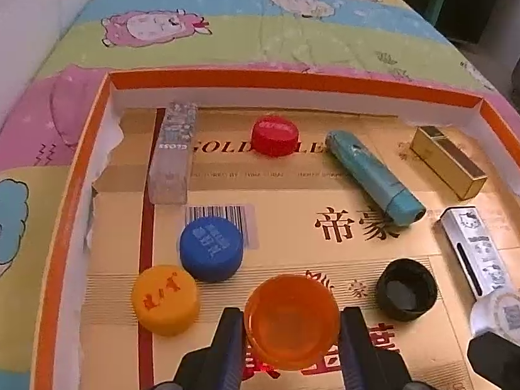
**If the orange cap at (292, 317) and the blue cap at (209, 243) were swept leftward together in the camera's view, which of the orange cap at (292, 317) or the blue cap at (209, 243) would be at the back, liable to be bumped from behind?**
The orange cap.

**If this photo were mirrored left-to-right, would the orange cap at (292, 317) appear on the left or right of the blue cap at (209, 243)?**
Left.

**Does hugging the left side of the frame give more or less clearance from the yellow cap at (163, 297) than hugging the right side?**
Less.

